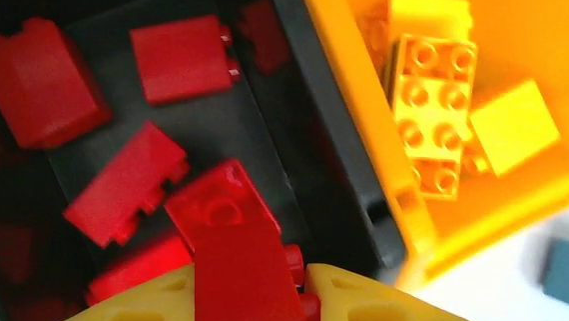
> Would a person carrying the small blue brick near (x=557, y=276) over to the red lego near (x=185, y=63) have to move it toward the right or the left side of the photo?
left
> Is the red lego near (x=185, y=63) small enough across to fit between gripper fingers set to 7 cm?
yes
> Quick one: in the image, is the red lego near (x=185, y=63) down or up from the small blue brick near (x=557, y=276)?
up
